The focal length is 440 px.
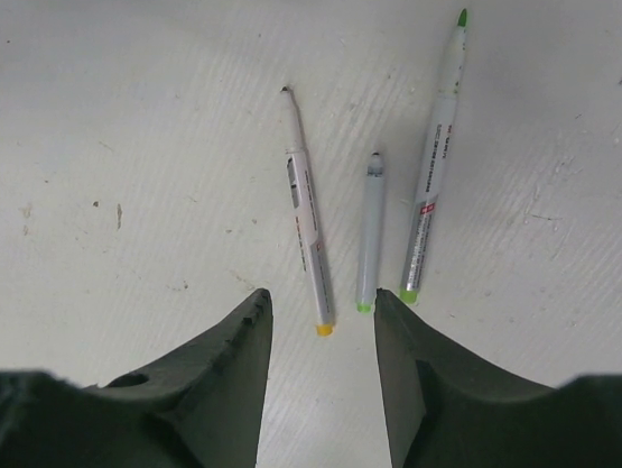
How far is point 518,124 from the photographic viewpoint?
0.191 m

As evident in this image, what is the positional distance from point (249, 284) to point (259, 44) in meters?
0.127

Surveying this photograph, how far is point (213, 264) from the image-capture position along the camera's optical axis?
0.254 m

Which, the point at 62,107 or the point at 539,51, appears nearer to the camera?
the point at 539,51

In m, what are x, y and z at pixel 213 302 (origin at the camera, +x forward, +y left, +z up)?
(0.261, 0.058, -0.041)

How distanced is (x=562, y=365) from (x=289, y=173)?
0.170 m

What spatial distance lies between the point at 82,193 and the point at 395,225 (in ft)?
0.609

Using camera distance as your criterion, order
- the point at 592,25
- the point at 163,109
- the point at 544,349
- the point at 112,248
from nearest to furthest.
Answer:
1. the point at 592,25
2. the point at 544,349
3. the point at 163,109
4. the point at 112,248

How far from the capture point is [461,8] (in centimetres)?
18.6

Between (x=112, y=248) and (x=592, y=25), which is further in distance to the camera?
(x=112, y=248)

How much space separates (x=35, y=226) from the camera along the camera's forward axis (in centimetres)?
28.2

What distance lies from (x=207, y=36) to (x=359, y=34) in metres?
0.076

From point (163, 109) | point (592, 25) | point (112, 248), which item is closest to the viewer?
point (592, 25)

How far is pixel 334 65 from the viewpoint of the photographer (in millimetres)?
206

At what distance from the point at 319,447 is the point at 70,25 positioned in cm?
28.0

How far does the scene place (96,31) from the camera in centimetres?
23.4

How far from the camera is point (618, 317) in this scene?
202mm

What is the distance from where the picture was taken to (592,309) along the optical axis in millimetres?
204

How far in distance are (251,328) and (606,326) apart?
0.613 ft

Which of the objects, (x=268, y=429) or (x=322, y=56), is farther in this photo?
(x=268, y=429)

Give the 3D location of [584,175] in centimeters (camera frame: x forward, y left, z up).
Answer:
(18.9, -12.2, 2.6)

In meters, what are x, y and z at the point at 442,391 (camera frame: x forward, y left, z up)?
(0.064, -0.020, -0.024)

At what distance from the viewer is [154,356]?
28.6cm
